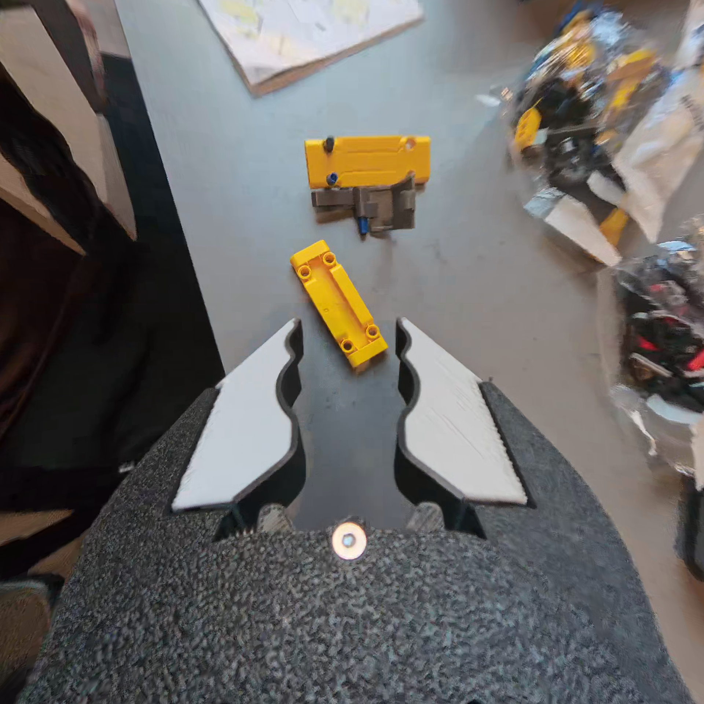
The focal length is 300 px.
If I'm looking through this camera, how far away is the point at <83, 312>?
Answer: 23.7 cm from the camera.
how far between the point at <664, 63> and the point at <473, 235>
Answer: 13.7 cm
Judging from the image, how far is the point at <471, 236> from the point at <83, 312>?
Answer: Somewhere around 29.7 cm.
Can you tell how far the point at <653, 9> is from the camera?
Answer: 20.3 cm or so.
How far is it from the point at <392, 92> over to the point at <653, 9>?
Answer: Somewhere around 19.4 cm.
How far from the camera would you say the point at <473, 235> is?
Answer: Estimated at 18.1 cm.
